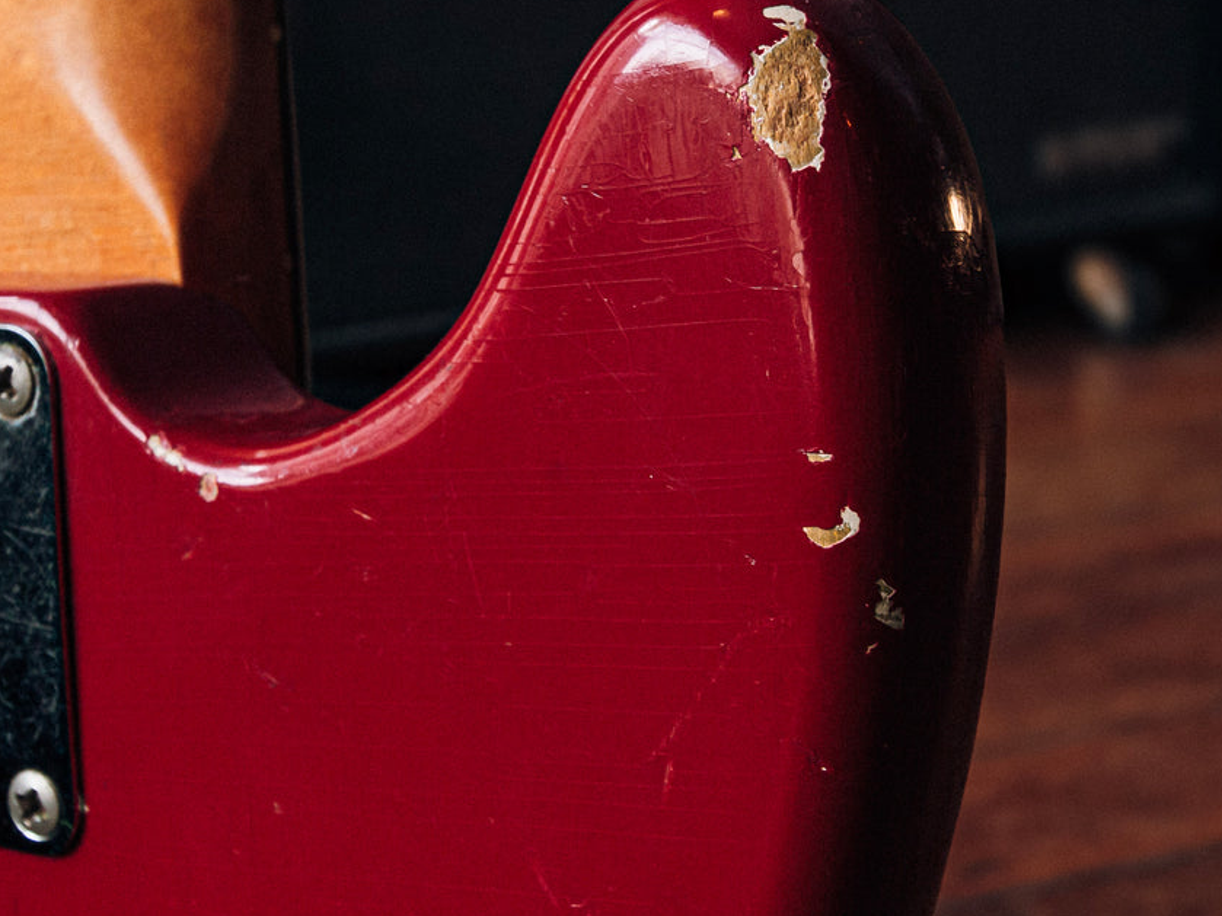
How far into the scene is point 369,436, counting from the camera? No need to be exact. Reply in plain English.
=> Point 369,436 appears at a camera distance of 287mm.
How far is the paint chip at 790,91 from me, looking through this camera? No need to be exact. Reply in plain English.
=> The paint chip at 790,91 is at a depth of 261mm.
Distance from camera to point 50,698: does it exceed 200mm? (yes/no)
=> Yes.
What's the distance to point 63,743 from the camera position? No need to be exact. Reply in plain English.
=> The camera is separated from point 63,743 by 311mm.
How far into the scene is point 313,564, counting from the camera? No need to be exact. Reply in plain English.
=> Point 313,564 appears at a camera distance of 290mm.
